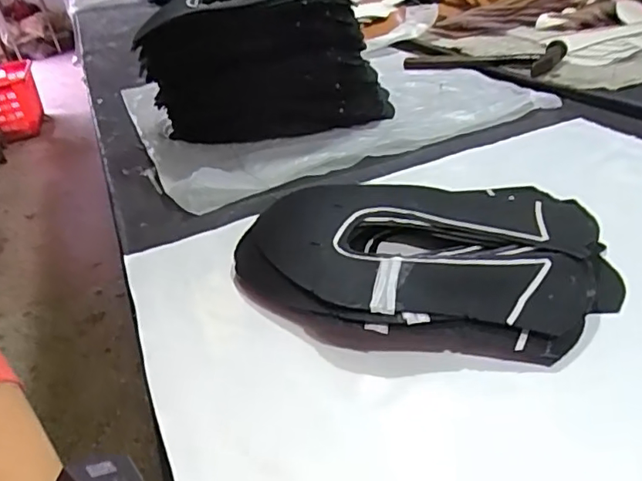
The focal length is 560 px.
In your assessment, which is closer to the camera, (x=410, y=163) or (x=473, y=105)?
(x=410, y=163)

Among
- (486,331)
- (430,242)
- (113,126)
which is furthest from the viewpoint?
(113,126)

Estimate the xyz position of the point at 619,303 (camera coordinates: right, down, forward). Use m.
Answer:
(0.194, 0.041, 0.365)

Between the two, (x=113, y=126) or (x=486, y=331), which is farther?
(x=113, y=126)

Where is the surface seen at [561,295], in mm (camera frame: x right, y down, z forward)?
(150, 35, 351)

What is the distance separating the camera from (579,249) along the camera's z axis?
0.377 meters

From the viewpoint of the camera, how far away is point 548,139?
594mm

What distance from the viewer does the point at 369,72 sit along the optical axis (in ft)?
2.199

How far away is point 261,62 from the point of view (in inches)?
23.26

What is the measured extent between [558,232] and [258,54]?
1.153 ft

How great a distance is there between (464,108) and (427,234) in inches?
11.46

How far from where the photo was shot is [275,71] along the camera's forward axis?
0.601m

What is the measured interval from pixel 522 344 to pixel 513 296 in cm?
3.4

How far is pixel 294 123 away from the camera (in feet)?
2.233

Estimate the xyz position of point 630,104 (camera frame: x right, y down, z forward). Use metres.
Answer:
(0.349, -0.153, 0.641)

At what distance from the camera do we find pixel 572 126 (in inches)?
24.36

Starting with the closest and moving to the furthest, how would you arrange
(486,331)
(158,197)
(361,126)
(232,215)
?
(486,331)
(232,215)
(158,197)
(361,126)

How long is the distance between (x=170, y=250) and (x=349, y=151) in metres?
0.214

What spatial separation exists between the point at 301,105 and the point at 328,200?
227 millimetres

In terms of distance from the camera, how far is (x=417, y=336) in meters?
0.346

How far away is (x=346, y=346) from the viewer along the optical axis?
362 millimetres

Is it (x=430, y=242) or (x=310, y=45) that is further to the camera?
(x=310, y=45)

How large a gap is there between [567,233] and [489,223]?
54mm
